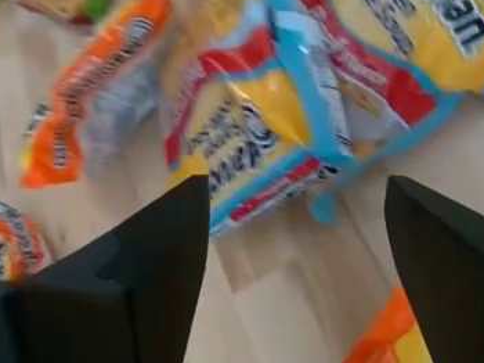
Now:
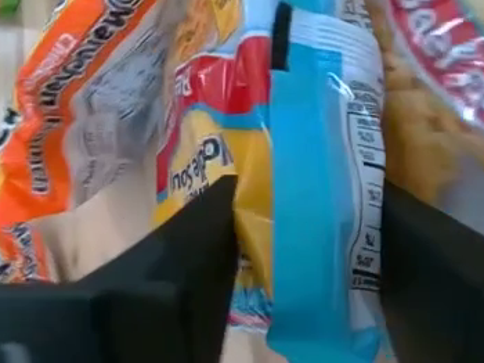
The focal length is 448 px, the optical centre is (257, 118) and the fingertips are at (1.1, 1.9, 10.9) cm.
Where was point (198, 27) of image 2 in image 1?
[197, 37]
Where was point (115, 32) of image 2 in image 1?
[127, 57]
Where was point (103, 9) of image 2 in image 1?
[121, 42]
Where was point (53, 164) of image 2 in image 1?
[71, 146]
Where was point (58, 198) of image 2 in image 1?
[72, 171]
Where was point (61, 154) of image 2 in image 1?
[76, 140]
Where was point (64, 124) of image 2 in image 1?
[80, 118]
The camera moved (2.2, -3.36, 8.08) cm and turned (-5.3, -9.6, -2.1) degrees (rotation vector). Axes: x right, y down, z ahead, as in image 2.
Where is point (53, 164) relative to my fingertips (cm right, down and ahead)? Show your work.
Match in image 1: (71, 146)
Lens distortion: small
With the camera's turn undone = (71, 146) rotated by (5.3, 9.6, 2.1) degrees = (154, 99)
Disparity in x = 154 - 53 = 101 px
Pixels from centre = 154 - 257 = -103 px
Depth = (focal length * move right - pixels from centre * move ahead) / disparity = (448 * 2.2 - (-103) * 8.08) / 101 = (985.6 - (-832.24)) / 101 = 1817.84 / 101 = 18.0 cm
Right of the camera = (x - centre x) * depth / focal length = (53 - 257) * 18.0 / 448 = -8.2 cm
Down from the camera = (y - centre y) * depth / focal length = (164 - 118) * 18.0 / 448 = 1.8 cm
Offset = (right, down, depth) - fingertips = (-8.2, 1.8, 18.0) - (1.1, 1.9, 10.9) = (-9.3, -0.1, 7.1) cm
Between the fingers? no
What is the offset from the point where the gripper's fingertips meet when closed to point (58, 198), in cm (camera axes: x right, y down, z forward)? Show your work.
Match in image 1: (72, 171)
Lens distortion: small
With the camera's turn undone = (72, 171) rotated by (5.3, 9.6, 2.1) degrees = (155, 122)
Disparity in x = 155 - 58 = 97 px
Pixels from centre = 155 - 257 = -102 px
Depth = (focal length * move right - pixels from centre * move ahead) / disparity = (448 * 2.2 - (-102) * 8.08) / 97 = (985.6 - (-824.16)) / 97 = 1809.76 / 97 = 18.7 cm
Right of the camera = (x - centre x) * depth / focal length = (58 - 257) * 18.7 / 448 = -8.3 cm
Down from the camera = (y - centre y) * depth / focal length = (198 - 118) * 18.7 / 448 = 3.3 cm
Offset = (right, down, depth) - fingertips = (-8.3, 3.3, 18.7) - (1.1, 1.9, 10.9) = (-9.4, 1.4, 7.8) cm
Between the fingers? no
